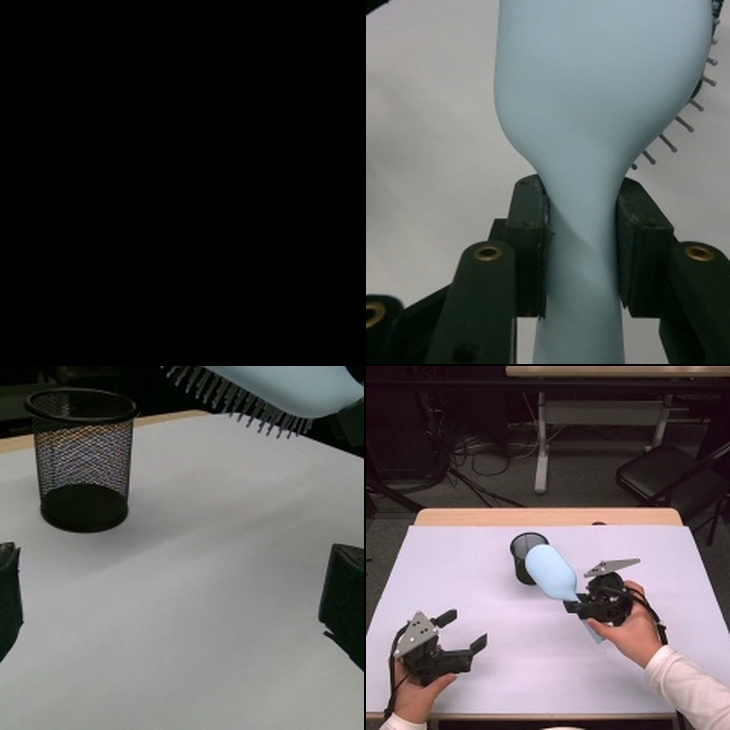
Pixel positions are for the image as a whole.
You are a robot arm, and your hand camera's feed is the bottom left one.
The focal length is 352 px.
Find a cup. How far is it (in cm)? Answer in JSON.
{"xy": [84, 459], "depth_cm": 26.8}
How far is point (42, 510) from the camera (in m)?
0.318
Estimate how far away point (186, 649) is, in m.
0.221
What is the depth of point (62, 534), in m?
0.303
